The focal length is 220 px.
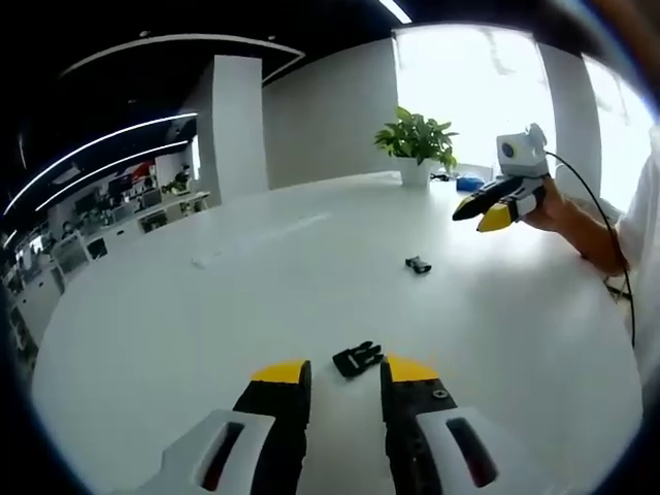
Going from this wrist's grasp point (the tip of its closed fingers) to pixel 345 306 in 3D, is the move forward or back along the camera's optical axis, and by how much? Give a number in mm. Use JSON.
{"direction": "forward", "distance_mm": 71}

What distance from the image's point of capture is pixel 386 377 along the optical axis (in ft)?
0.28

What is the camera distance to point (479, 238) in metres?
0.32

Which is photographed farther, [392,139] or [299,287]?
[392,139]

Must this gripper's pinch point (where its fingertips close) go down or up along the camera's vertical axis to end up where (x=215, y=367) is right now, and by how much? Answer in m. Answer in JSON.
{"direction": "down", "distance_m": 0.031}

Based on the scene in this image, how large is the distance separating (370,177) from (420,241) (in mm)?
954

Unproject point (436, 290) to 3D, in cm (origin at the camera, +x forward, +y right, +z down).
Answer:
(20.6, 9.9, 3.0)

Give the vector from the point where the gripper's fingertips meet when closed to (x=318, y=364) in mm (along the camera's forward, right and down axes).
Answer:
(15, -12, 21)

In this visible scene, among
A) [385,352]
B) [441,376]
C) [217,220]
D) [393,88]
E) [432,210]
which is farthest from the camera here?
[393,88]

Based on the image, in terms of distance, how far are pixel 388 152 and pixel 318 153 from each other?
1864 mm

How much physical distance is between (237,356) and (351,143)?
249.4cm

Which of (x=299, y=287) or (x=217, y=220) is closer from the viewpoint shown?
(x=299, y=287)

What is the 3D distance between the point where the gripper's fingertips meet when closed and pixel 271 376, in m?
0.05

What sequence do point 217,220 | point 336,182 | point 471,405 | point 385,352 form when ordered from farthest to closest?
point 336,182 → point 217,220 → point 385,352 → point 471,405

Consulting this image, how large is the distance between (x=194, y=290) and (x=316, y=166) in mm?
2657

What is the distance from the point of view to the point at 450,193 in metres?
0.71

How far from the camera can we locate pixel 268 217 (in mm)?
511

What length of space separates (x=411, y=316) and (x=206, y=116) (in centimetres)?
271.6

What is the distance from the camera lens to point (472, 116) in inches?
58.83

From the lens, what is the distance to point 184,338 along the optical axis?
156 mm

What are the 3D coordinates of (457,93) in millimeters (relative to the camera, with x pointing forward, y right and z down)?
(1465, 1178, -1664)

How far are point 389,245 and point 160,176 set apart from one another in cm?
573.6

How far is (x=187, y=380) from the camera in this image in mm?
117

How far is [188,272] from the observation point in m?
0.28

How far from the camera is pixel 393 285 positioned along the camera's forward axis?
0.722 feet

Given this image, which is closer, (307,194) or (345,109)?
(307,194)

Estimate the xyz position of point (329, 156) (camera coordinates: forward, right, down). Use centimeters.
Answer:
(242.4, -11.4, -124.8)
